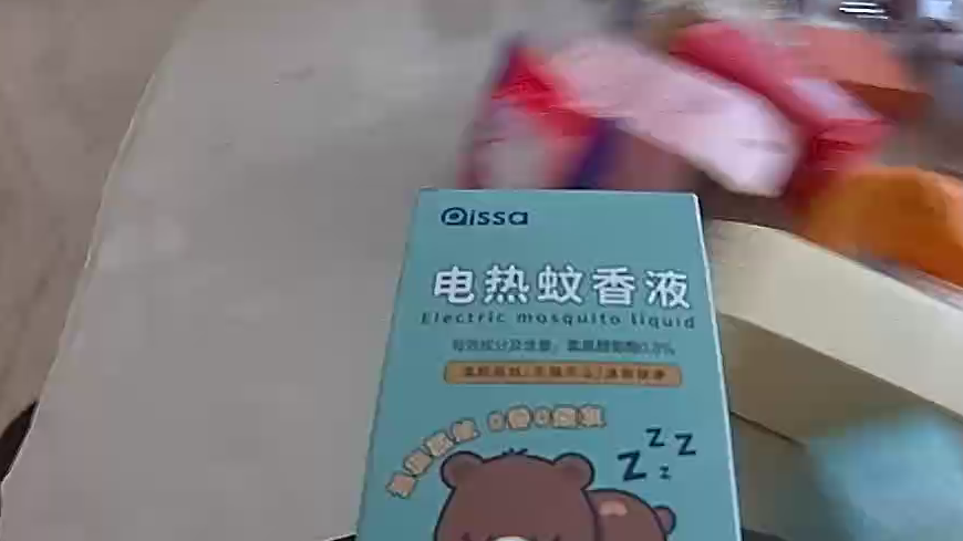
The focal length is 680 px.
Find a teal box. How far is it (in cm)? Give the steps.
Position in the image: (546, 447)
Opposite edges: (365, 469), (735, 477)
Apparent span = √((735 − 365)² + (477 − 469)²) = 370 px
Real span ≈ 4.6 cm
Depth = focal length × real span ÷ apparent span = 680 × 4.6 ÷ 370 = 8.5 cm
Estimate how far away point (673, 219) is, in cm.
10.6
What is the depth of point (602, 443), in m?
0.084
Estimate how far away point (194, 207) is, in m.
0.282
